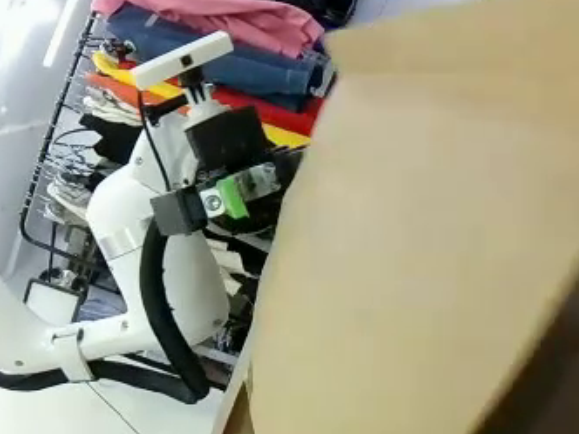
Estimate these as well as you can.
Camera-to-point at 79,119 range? 1.88 m.
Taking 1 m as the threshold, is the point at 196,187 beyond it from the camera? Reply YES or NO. NO.
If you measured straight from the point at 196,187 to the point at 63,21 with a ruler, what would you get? 5.05 m.
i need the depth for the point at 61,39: 5.07 m.
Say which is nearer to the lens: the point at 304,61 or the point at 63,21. The point at 304,61.
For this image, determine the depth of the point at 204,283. 0.54 m.
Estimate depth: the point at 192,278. 0.53 m.
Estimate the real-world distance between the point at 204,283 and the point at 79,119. 1.50 m.
